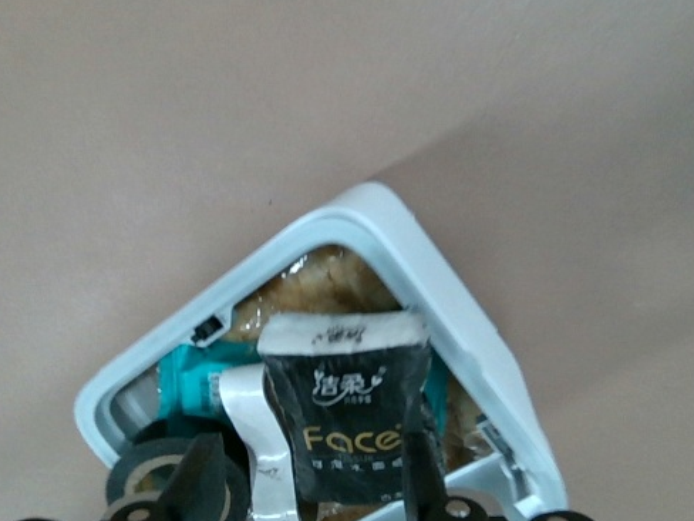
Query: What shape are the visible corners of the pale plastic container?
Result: Rounded
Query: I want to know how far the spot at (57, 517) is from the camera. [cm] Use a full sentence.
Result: Relative to the camera, the spot at (57, 517) sits at a depth of 39.3 centimeters.
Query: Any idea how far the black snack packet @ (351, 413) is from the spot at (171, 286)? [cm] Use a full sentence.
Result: A straight line from the black snack packet @ (351, 413) to the spot at (171, 286) would be 20.0 centimeters long.
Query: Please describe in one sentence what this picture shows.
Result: The picture shows a pale plastic container on a plain beige surface, holding several packaged items, with parts of a dark gripper visible at the bottom edge.
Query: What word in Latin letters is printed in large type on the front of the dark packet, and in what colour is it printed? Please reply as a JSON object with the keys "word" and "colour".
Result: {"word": "Face", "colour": "gold"}
